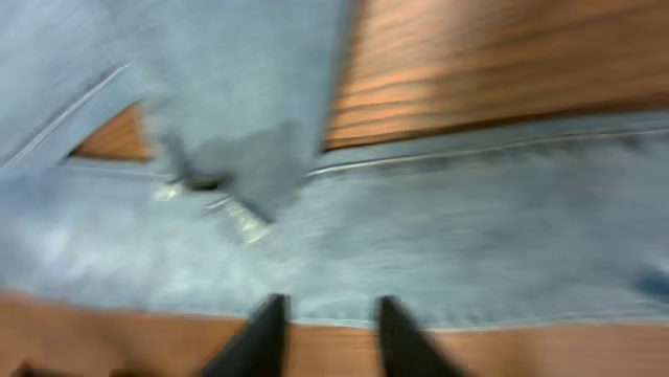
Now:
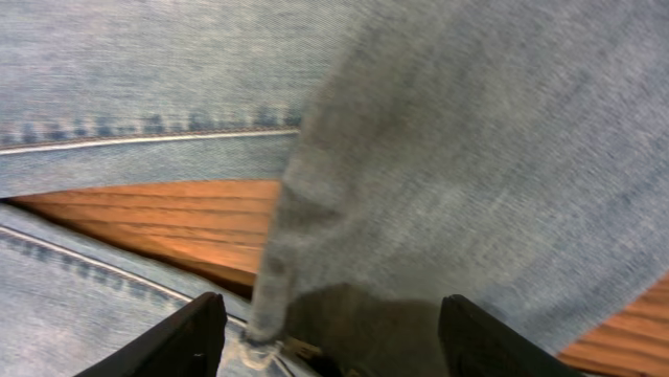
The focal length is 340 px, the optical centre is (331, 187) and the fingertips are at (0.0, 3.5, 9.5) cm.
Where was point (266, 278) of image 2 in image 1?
[161, 145]
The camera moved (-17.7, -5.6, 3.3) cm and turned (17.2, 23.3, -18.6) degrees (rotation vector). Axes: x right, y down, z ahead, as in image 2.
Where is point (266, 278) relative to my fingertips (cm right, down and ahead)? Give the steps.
Same point in image 1: (161, 145)
Lens distortion: small
Without the rotation = (161, 145) rotated by (-17.2, -23.3, 18.6) degrees = (-46, 153)
Disparity in x = -46 - 266 = -312 px
Pixels from centre = -46 - 331 = -377 px
Depth = (focal length × move right - pixels from centre × move ahead) / disparity = (340 × (-17.7) - (-377) × 3.3) / (-312) = (-6018 - (-1244.1)) / (-312) = -4773.9 / (-312) = 15.3 cm
Right of the camera = (x - centre x) × depth / focal length = (266 - 331) × 15.3 / 340 = -2.9 cm
Down from the camera = (y - centre y) × depth / focal length = (278 - 187) × 15.3 / 340 = 4.1 cm
Offset = (right, down, depth) - fingertips = (-2.9, 4.1, 15.3) - (0.0, 3.5, 9.5) = (-2.9, 0.6, 5.8) cm
Is that point where the fingertips would close? no
